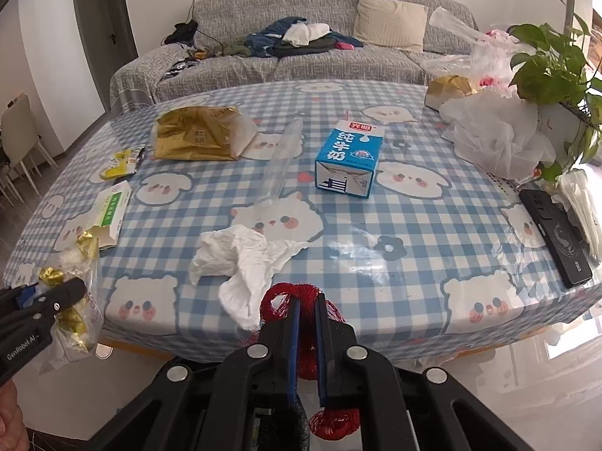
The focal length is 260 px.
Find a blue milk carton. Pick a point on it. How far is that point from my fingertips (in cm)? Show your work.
Where the fingertips would meet: pixel (311, 309), depth ≈ 12.9 cm
Blue milk carton: pixel (349, 156), depth ≈ 26.6 cm
Forward = object depth - fingertip depth = 26.6 - 12.9 = 13.7 cm
Right of the fingertips ≈ 4.2 cm
Down from the fingertips ≈ -12.6 cm
Distance = √(forward² + right² + down²) = √(13.7² + 4.2² + (-12.6)²) = 19.1 cm
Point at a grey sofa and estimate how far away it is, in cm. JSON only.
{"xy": [303, 64], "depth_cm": 91.0}
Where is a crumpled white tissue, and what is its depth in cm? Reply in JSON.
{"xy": [236, 260], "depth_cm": 22.4}
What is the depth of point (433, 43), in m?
1.147
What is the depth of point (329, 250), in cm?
24.4
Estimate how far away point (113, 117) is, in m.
0.969
